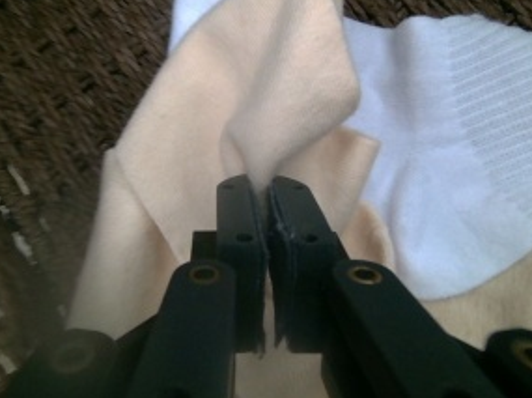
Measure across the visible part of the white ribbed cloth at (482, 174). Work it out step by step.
True span ≈ 7.8 cm
Edges: (482, 17), (482, 281)
Apparent span = 281 - 17 = 264 px
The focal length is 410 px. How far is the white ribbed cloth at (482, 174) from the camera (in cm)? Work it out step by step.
Distance = focal length * true span / apparent span = 410 * 7.8 / 264 = 12.1 cm
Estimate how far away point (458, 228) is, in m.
0.119
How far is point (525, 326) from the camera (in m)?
0.109
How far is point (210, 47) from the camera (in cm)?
10.8
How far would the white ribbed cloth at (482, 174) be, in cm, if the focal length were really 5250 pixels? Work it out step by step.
Distance = focal length * true span / apparent span = 5250 * 7.8 / 264 = 155.1 cm
